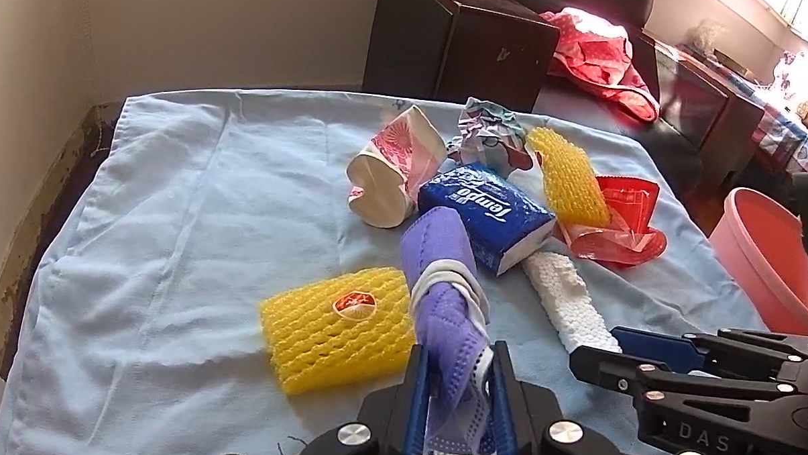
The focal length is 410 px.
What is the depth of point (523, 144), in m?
0.306
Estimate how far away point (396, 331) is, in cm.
18.4
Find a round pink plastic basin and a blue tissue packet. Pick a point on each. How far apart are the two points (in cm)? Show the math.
Round pink plastic basin: at (760, 225), depth ~ 41.6 cm
Blue tissue packet: at (506, 225), depth ~ 24.3 cm
Difference across the image ~ 34.7 cm
Depth difference = 41.6 - 24.3 = 17.3 cm
Distance = sqrt(difference across the image**2 + depth difference**2) = sqrt(34.7**2 + 17.3**2) = 38.8 cm
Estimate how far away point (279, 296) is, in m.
0.183
